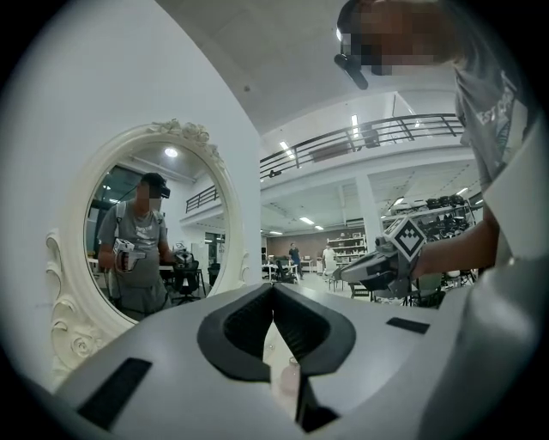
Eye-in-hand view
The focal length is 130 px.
Point (376, 126) lies at roughly 206.9 cm from the camera.
Point (256, 176) lies at roughly 75.9 cm from the camera.
Point (238, 178) lies at roughly 58.3 cm from the camera.
Point (376, 155) lies at roughly 167.0 cm from the camera.
